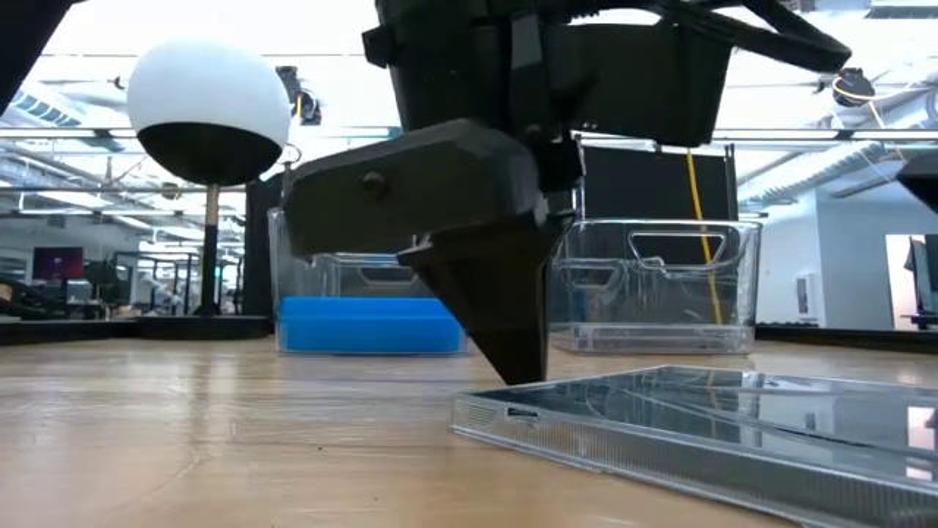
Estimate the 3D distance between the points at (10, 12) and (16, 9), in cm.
0.4
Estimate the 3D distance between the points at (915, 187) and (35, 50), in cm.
53.9
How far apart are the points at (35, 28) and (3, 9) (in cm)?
1.8
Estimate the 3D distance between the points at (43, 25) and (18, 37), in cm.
1.7
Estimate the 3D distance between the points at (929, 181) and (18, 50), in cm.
54.8
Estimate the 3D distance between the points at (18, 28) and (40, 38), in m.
0.01
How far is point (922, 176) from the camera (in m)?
0.22
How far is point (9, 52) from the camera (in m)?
0.33
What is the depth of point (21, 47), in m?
0.33
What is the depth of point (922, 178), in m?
0.22
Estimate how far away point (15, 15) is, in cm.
31.2
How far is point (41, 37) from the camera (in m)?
0.33
